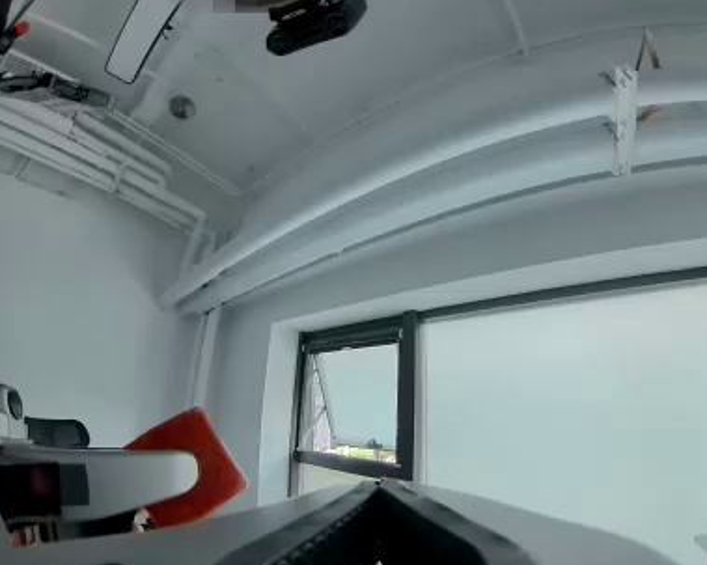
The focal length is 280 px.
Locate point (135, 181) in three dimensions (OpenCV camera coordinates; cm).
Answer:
(-172.5, -85.8, 196.6)

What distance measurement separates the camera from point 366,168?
952 millimetres

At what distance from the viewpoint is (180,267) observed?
2330mm

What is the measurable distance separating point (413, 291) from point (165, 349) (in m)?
2.079

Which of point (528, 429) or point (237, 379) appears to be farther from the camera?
point (237, 379)

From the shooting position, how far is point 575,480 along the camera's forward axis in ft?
2.420

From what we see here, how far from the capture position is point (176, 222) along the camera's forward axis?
230.1 centimetres

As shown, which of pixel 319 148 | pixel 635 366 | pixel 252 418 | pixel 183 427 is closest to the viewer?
pixel 183 427

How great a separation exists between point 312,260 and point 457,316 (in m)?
0.764

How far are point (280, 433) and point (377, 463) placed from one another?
0.709 metres

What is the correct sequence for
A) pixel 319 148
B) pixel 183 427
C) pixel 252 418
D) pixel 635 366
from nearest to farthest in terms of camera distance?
pixel 183 427
pixel 635 366
pixel 252 418
pixel 319 148

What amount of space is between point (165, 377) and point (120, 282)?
858 mm

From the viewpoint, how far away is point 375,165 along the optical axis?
0.931 m

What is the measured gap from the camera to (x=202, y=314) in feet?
7.289

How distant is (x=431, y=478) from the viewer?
110.4 centimetres

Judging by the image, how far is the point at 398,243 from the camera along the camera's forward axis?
1317mm

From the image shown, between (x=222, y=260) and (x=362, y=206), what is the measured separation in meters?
0.845

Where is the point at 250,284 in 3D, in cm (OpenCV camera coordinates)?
(-62.5, 0.1, 169.4)

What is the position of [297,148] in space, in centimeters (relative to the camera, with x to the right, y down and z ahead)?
(-43.0, -103.3, 211.9)

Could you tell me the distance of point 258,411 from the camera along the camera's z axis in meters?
1.623

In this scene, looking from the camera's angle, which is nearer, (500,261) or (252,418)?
(500,261)

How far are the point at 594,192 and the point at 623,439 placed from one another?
0.943 metres

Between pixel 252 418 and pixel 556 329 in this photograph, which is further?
pixel 252 418
